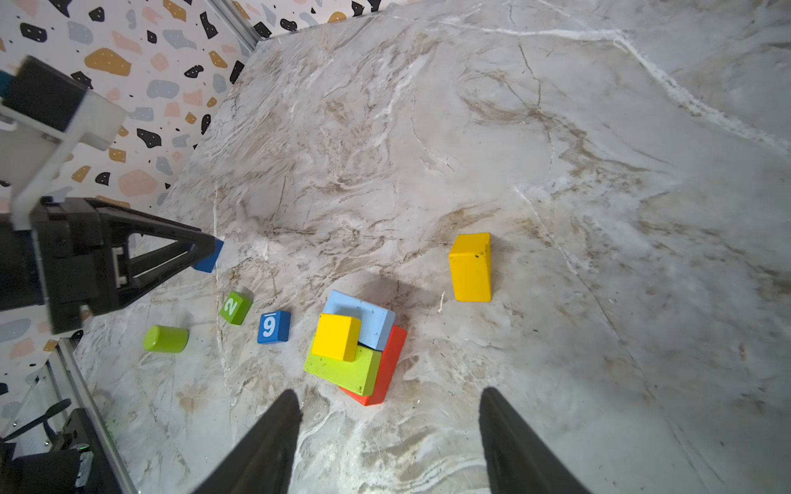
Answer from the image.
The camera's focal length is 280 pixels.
Operator: What lateral offset do the fingertips have to make up to be aligned with the yellow block at pixel (470, 266)? (in millimetres) Use a full sentence.
Robot: The arm's lateral step to align the jaws with the yellow block at pixel (470, 266) is 66 millimeters right.
Operator: what's the forward distance to the yellow block at pixel (470, 266) from the fingertips along the tool axis
(in millimetres) Use a full sentence.
Robot: The gripper's remaining advance to be level with the yellow block at pixel (470, 266) is 127 millimeters.
Operator: how far forward along the tool axis is the lime cylinder at pixel (165, 338) relative to the finger tips
(in millimetres) Use a full sentence.
Robot: Looking down the gripper's axis, the fingertips are behind the lime cylinder at pixel (165, 338) by 206 millimeters.
